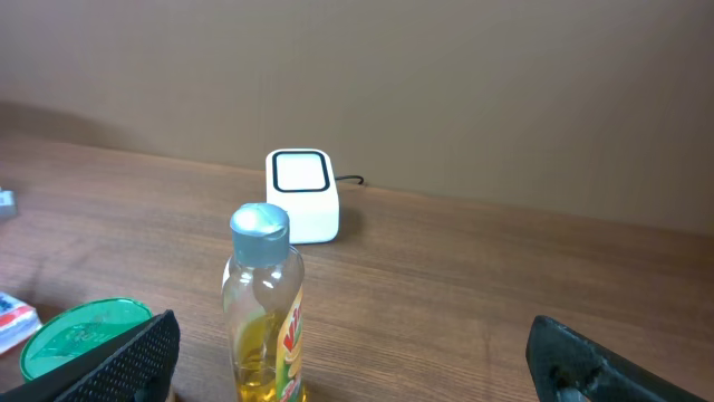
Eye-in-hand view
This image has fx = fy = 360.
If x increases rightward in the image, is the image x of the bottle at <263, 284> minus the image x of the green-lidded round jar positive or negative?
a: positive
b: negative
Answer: a
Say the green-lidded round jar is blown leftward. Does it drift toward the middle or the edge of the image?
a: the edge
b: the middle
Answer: a
